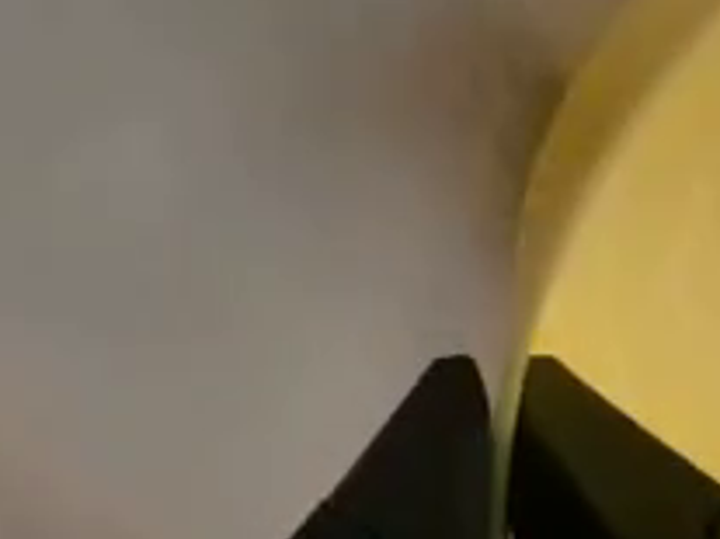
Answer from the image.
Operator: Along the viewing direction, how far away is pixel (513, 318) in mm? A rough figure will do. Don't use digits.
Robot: One hundred forty-eight millimetres.
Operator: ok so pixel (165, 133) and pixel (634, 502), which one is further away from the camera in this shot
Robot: Pixel (165, 133).
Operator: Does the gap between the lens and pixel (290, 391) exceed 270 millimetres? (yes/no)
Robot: No.
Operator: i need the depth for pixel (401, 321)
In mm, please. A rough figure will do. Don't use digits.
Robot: One hundred forty-eight millimetres.
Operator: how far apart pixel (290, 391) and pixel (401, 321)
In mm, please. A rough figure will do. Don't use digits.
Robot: Eighteen millimetres.
